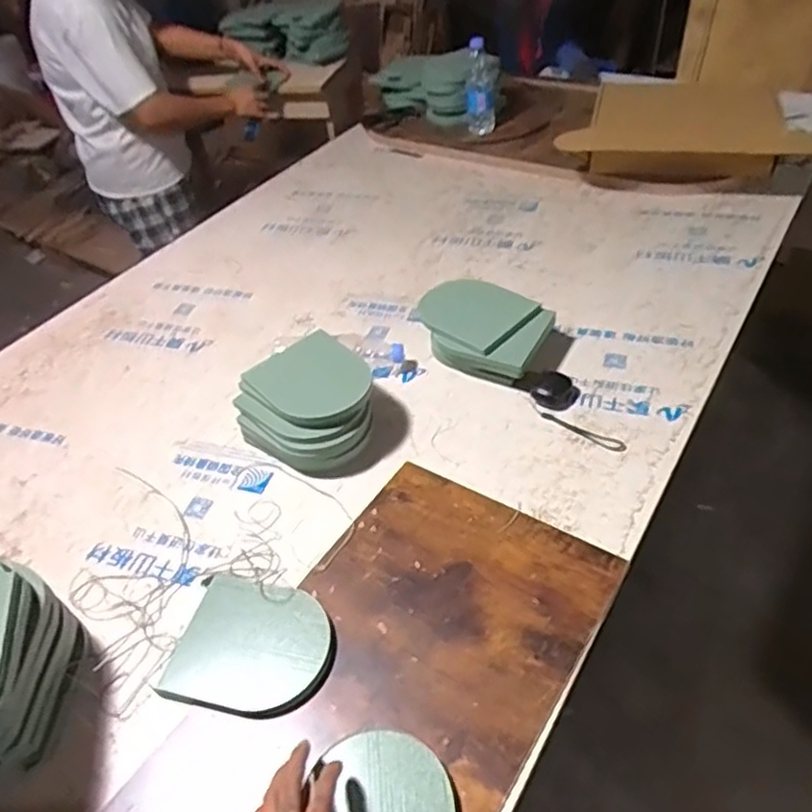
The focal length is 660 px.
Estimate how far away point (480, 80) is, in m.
1.576
